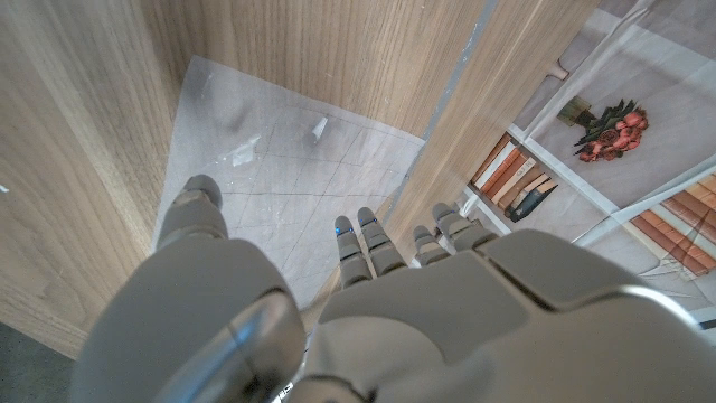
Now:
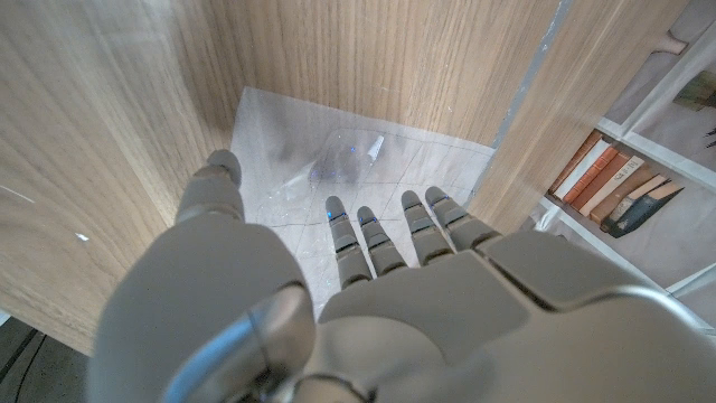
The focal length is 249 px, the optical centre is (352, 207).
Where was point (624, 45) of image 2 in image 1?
[526, 66]
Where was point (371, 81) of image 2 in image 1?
[316, 66]
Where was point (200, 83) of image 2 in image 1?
[147, 45]
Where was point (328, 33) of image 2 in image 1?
[276, 17]
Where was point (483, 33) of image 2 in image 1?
[415, 38]
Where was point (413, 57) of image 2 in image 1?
[354, 50]
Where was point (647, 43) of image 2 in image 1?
[543, 66]
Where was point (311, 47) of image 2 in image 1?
[260, 27]
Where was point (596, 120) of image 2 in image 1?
[507, 125]
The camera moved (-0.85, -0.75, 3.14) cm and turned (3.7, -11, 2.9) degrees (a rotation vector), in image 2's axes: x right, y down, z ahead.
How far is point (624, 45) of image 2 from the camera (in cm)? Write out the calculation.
Match in image 1: (526, 66)
Lens distortion: small, but non-square pixels can throw off triangulation
Depth by eye ≈ 31.3 cm
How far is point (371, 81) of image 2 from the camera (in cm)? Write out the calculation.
Match in image 1: (316, 66)
Lens distortion: small, but non-square pixels can throw off triangulation
Depth by eye ≈ 18.6 cm
